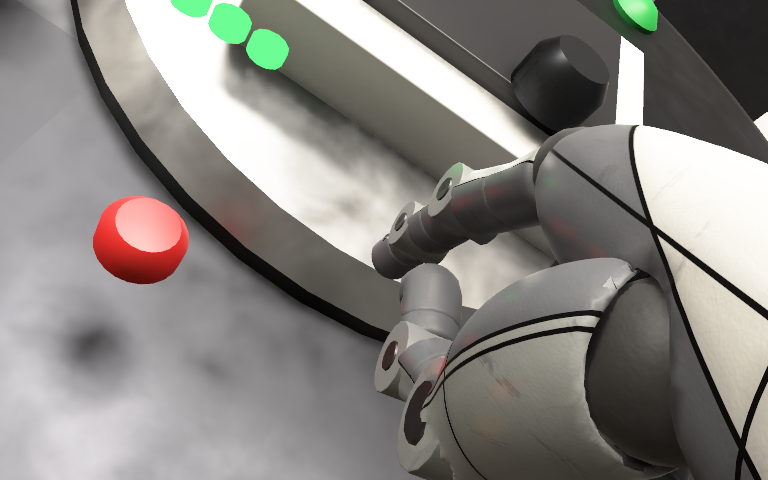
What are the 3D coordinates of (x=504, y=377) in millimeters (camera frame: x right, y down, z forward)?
(16, 19, 94)

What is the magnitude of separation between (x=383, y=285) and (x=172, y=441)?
0.137m

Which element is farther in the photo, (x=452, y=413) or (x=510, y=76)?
(x=510, y=76)

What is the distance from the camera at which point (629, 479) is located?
0.297 feet

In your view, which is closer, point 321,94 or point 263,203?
point 263,203

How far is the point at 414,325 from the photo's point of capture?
0.164m

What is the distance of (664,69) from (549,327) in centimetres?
86.4

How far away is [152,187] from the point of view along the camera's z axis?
0.372m

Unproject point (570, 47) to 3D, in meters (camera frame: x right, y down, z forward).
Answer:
(0.114, -0.118, 0.418)

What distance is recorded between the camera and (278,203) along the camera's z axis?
0.369m

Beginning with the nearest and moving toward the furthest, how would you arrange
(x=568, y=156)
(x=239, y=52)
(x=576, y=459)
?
(x=576, y=459), (x=568, y=156), (x=239, y=52)

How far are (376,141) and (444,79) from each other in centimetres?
5.8

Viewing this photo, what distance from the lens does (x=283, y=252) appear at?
1.213 ft

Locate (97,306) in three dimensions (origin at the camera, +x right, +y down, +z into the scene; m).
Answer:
(-0.134, 0.031, 0.321)

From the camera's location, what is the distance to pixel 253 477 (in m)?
0.315

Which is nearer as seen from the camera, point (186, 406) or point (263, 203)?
point (186, 406)

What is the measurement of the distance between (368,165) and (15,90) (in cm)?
19.7

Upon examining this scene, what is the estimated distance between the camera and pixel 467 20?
0.449 metres

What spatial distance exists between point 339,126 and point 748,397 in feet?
1.245

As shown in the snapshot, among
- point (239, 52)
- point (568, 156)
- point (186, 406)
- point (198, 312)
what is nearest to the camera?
point (568, 156)

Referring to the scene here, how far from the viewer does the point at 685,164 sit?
0.096 metres

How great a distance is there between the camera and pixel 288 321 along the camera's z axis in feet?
1.215

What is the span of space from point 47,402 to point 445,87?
27.6cm
